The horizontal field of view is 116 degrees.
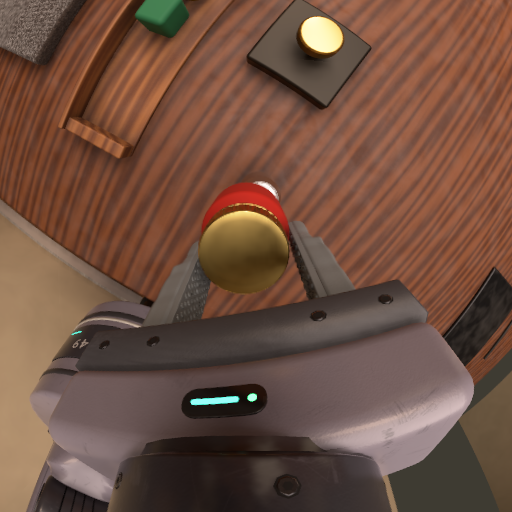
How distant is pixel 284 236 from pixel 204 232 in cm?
4.3

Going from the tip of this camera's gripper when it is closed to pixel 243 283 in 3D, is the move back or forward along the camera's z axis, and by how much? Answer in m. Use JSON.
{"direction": "back", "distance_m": 0.041}

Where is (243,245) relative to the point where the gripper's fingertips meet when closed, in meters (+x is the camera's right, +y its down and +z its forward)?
(-0.002, 0.002, -0.050)

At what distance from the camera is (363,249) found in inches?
16.08

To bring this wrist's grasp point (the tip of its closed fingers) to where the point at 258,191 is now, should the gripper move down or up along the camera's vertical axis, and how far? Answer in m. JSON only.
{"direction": "up", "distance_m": 0.035}

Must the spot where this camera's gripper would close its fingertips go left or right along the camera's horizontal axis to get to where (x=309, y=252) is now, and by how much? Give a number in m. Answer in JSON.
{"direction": "right", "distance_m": 0.032}

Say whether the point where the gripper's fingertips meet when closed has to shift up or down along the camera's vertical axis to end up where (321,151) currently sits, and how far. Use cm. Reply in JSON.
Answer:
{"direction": "up", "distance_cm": 14.5}

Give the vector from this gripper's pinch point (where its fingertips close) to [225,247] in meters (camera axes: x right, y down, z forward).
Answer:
(-0.012, 0.003, -0.050)

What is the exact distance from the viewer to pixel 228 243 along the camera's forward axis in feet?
0.442

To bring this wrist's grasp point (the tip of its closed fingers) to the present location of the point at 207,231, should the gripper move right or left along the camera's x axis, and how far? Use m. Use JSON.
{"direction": "left", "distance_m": 0.021}

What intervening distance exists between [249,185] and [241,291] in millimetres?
79

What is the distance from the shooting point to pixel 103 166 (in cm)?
33.9

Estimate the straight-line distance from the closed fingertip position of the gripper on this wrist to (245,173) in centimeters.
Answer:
20.3

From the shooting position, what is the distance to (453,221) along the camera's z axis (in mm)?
385

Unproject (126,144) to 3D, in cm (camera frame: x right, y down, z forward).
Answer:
(-18.4, -15.8, 30.2)

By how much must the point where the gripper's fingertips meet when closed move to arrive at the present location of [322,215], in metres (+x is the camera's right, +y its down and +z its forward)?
(0.109, -0.056, 0.197)

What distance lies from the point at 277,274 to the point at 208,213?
59 mm

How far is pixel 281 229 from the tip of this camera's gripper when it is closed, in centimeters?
5.6

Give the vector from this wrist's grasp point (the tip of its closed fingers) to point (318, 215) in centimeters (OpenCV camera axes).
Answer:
(10.2, -5.6, 19.7)

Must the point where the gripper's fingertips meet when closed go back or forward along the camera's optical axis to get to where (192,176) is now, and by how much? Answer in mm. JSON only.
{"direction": "forward", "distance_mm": 169}
